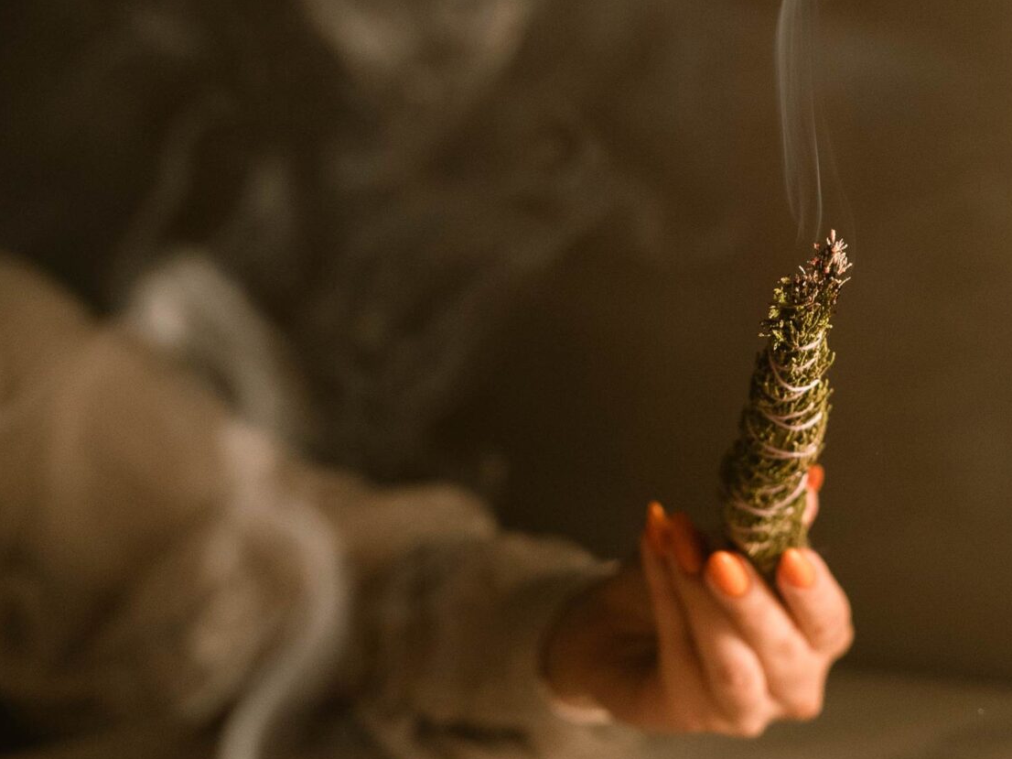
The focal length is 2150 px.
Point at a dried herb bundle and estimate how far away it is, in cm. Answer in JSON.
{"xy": [785, 413], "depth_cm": 61.8}
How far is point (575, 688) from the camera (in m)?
0.860
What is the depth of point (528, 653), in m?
0.881
